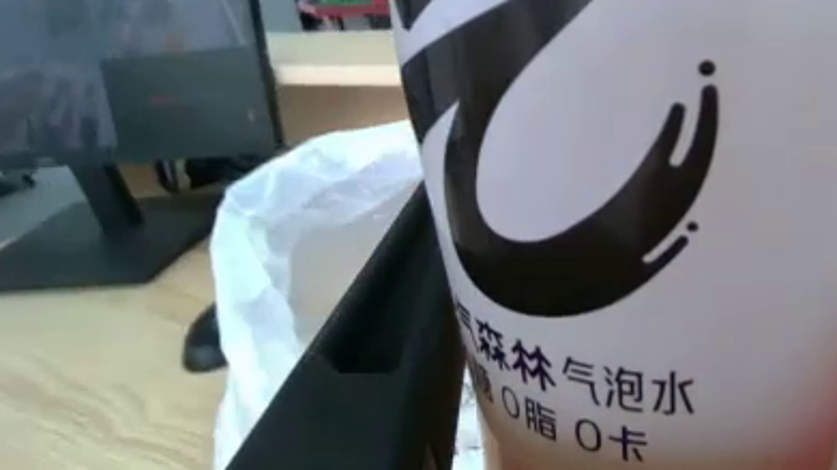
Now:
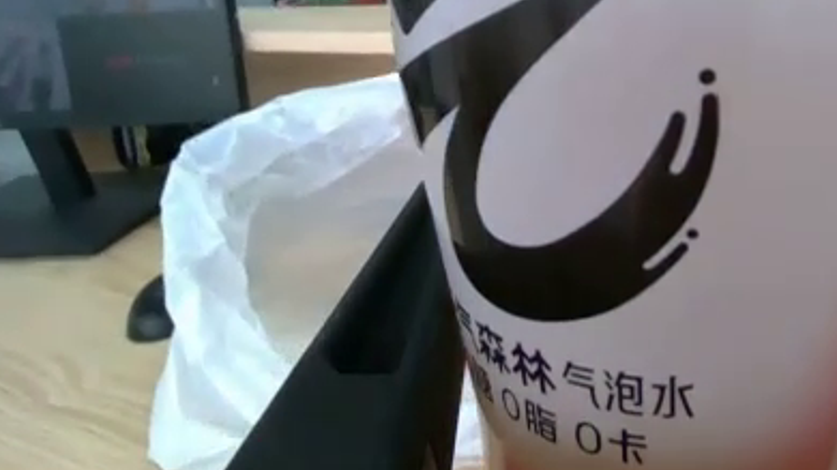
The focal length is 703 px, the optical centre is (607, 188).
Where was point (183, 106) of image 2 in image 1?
[220, 138]
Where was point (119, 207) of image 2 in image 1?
[165, 233]
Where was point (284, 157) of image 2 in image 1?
[320, 194]
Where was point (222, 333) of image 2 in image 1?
[274, 369]
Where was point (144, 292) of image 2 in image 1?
[198, 322]
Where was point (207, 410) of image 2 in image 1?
hidden
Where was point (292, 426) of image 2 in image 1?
on the gripper
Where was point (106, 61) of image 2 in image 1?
[147, 99]
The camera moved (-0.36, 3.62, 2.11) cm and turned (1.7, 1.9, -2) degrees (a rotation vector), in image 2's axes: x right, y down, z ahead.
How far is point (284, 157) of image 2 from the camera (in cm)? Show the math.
In image 1: (320, 194)
Lens distortion: small
With the camera's turn undone = (320, 194) rotated by (-1.7, -1.9, 2) degrees = (292, 205)
Parallax in y = 205 - 157 = 48 px
Pixels from centre = 205 - 188 = 17 px
Depth = (focal length * move down - pixels from centre * move ahead) / parallax = (703 * 3.62 - 17 * 2.11) / 48 = (2544.86 - 35.87) / 48 = 2508.99 / 48 = 52.3 cm
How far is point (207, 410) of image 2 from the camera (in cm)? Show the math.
In image 1: hidden, so can't triangulate
Depth by eye ≈ 37.4 cm
